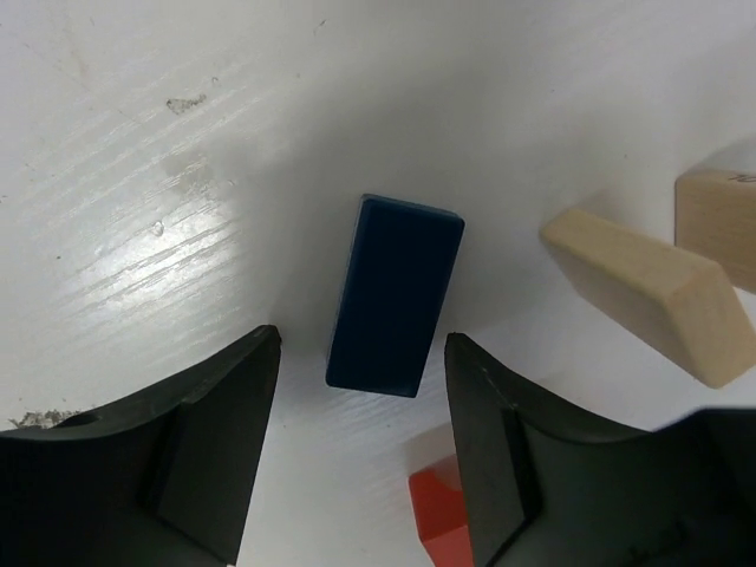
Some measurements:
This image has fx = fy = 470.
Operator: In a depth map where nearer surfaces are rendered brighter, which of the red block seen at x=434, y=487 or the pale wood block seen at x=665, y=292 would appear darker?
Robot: The red block
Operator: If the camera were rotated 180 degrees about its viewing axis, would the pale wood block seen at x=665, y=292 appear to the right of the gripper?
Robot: No
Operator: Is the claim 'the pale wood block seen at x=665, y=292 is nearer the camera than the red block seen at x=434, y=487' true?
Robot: Yes
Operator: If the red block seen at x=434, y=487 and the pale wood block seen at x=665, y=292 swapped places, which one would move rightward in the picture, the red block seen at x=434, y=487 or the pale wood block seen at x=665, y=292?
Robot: The red block
